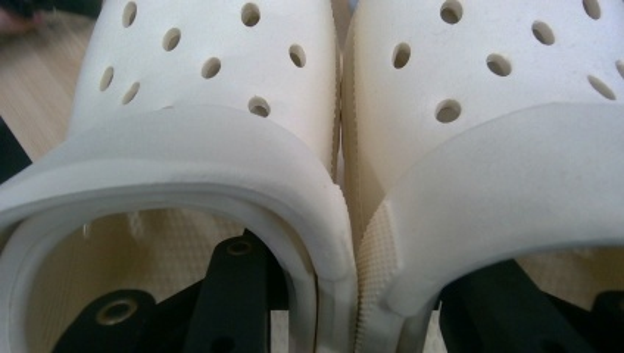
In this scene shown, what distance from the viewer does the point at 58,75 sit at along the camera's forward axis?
1.083 feet

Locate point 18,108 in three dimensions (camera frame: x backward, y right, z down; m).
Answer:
(-0.320, -0.295, -0.069)

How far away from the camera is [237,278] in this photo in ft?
0.208

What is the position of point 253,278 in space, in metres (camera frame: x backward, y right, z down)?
(-0.064, -0.011, 0.020)

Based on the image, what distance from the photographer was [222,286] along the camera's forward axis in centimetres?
6.1

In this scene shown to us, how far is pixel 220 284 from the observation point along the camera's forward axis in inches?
2.42

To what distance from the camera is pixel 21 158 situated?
309 mm

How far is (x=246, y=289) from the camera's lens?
0.198ft

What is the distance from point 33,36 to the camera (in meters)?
0.344

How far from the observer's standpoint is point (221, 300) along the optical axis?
5.8 centimetres

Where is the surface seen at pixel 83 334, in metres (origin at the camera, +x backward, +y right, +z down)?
(-0.053, -0.038, 0.026)

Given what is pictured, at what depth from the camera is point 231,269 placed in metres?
0.066
